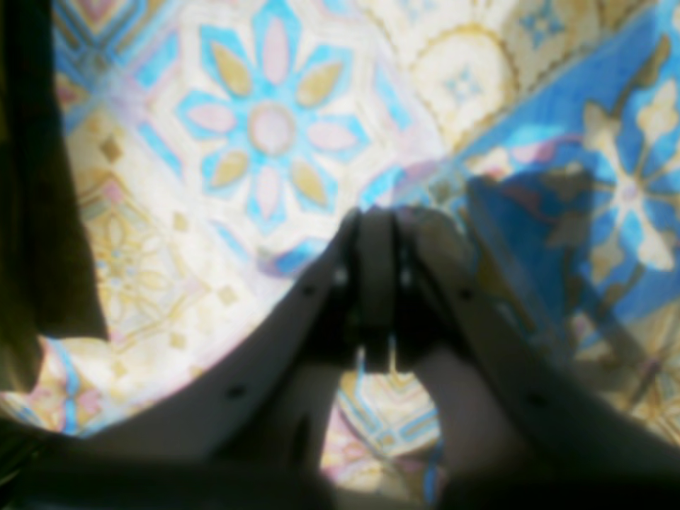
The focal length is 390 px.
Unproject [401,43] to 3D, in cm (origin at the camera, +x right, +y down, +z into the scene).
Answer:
(1.9, -6.4, 11.7)

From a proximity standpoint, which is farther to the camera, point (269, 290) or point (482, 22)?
point (269, 290)

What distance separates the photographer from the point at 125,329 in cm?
16.6

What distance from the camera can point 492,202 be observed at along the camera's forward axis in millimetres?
125

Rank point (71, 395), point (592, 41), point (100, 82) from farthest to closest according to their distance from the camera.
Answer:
point (71, 395)
point (100, 82)
point (592, 41)

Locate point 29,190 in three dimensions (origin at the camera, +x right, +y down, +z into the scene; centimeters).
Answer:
(-11.4, -2.4, 15.6)

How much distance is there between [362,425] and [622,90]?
15.4cm

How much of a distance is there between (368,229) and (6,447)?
321 mm

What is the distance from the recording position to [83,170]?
0.149 m

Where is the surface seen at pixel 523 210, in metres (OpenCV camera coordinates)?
(0.062, -0.015, 0.124)

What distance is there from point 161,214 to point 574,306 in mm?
153

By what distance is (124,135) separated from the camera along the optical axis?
0.467 ft

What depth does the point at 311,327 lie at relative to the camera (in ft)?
0.244

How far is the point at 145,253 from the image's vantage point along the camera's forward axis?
0.154 metres

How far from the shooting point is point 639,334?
13.0 centimetres

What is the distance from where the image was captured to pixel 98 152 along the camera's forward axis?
0.479 ft

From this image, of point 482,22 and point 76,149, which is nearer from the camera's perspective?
point 482,22

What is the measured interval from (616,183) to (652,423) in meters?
0.100

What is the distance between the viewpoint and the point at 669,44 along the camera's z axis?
10.4 centimetres

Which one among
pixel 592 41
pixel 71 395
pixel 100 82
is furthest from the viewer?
pixel 71 395

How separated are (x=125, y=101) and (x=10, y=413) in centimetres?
15.7
